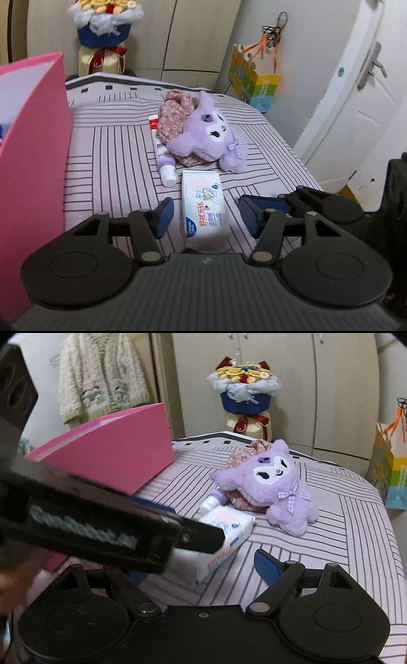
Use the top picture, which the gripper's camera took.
1. Estimate the true distance between the floral cloth located at <173, 117> and the toothpaste tube located at <163, 153>. Measure in meters. No need to be exact. Return JSON.
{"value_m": 0.05}
2. camera to the spot at <257, 16> distance pls
Measure in meters. No need to be exact. Return JSON.
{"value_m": 0.73}
3. Tell me whether the tissue pack located at <203, 206> is closer to the camera than the purple plush located at <211, 132>. Return JSON.
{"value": true}
